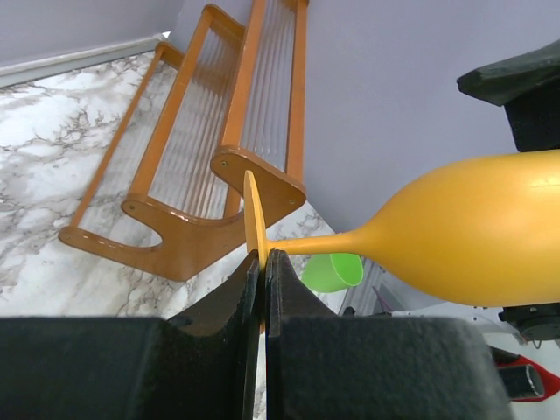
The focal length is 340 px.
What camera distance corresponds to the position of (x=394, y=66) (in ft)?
2.176

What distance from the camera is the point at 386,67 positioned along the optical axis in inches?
26.42

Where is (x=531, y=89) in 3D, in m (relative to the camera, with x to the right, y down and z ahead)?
(0.152, -0.076, 0.208)

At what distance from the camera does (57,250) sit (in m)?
0.462

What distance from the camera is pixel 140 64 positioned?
0.711 metres

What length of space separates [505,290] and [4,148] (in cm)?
60.0

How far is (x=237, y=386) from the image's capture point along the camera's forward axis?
0.061 metres

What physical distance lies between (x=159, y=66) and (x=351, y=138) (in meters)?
0.451

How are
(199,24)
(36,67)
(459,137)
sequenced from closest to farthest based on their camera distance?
1. (36,67)
2. (199,24)
3. (459,137)

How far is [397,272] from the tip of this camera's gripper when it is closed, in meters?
0.066

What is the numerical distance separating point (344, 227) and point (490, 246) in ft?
2.547

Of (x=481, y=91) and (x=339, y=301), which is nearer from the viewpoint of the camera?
(x=481, y=91)

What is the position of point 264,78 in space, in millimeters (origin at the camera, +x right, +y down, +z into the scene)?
(-25, -181, 455)

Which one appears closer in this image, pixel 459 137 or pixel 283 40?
pixel 283 40

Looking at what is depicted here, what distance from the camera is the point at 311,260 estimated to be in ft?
2.032

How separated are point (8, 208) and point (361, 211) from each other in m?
0.702

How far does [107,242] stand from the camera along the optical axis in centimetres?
47.3

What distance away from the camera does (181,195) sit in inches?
24.95

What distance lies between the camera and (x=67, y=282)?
1.491 ft

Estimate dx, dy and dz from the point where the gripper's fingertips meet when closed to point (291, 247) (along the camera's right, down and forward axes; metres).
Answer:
(0.011, -0.003, 0.016)

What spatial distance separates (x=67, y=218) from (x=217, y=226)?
9.51 inches

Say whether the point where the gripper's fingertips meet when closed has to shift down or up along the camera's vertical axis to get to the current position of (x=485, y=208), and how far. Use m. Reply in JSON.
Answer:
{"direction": "up", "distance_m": 0.021}

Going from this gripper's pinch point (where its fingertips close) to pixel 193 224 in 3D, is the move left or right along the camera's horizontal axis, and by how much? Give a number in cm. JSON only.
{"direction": "left", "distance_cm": 10.1}

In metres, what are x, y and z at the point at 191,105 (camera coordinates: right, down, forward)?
(-0.203, -0.240, 0.752)

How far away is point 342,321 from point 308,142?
81.6 cm

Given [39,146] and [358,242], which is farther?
[39,146]

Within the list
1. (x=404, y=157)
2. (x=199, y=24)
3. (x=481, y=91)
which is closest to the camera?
(x=481, y=91)
